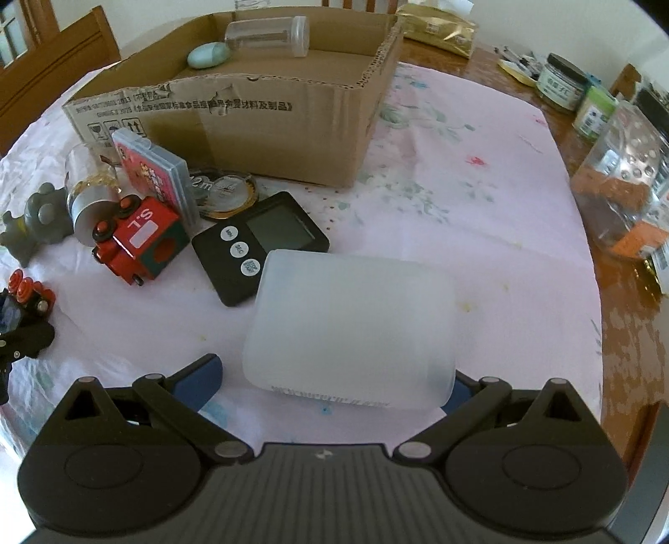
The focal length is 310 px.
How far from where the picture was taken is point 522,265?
0.18 metres

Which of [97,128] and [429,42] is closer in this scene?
[97,128]

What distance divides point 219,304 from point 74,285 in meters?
0.12

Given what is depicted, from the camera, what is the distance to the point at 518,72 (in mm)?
333

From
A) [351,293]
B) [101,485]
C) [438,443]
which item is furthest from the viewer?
[351,293]

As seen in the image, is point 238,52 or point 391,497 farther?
point 238,52

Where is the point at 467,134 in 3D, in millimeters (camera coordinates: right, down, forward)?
(133, -143, 243)

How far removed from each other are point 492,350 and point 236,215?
0.17 metres

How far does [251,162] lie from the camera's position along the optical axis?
18.8 cm

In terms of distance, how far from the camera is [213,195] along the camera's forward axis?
0.610 feet

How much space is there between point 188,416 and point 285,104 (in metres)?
0.15

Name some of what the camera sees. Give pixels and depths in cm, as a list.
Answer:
- frosted white plastic box (351, 325): 11.7 cm
- tape measure (226, 189): 18.8 cm

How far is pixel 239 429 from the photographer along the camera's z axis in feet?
0.44

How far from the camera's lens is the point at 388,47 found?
0.546ft

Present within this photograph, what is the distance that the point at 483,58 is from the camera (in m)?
0.37

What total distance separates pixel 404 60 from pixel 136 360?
0.44 meters

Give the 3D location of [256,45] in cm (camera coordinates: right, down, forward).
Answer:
(-7.8, -27.3, 26.6)

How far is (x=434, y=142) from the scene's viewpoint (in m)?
0.23
